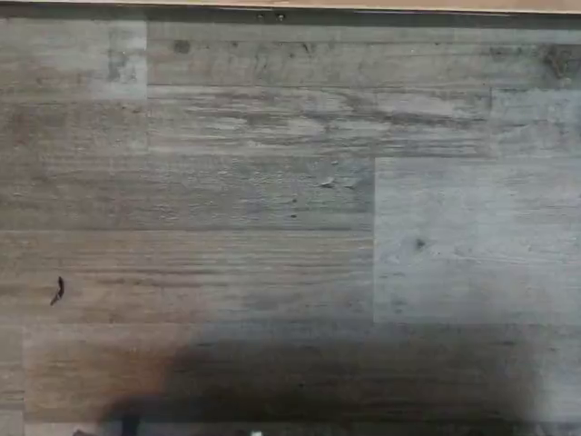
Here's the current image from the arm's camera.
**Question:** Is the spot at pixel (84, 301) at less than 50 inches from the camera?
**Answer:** yes

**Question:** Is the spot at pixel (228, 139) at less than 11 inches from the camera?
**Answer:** no

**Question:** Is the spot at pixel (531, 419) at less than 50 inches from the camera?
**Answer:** yes

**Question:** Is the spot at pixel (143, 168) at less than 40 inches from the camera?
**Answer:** yes

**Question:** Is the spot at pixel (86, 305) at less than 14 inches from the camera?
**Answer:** no

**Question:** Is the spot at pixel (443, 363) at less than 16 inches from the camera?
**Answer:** no

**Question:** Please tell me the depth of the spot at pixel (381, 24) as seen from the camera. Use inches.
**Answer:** 23.4 inches

